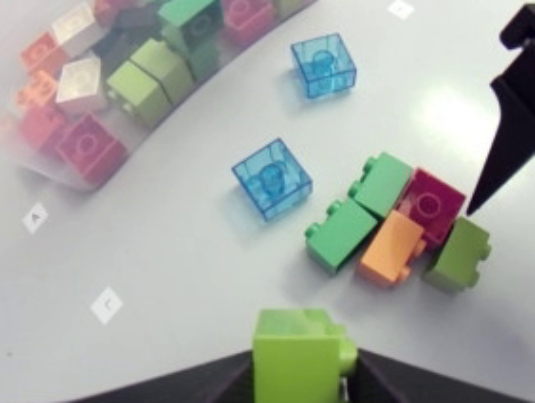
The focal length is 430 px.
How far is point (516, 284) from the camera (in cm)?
22.9
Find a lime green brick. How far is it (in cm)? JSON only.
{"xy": [304, 350], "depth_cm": 9.8}
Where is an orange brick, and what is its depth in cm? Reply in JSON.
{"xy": [395, 246], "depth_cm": 20.4}
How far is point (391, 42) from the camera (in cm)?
26.8
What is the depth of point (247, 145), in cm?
25.2
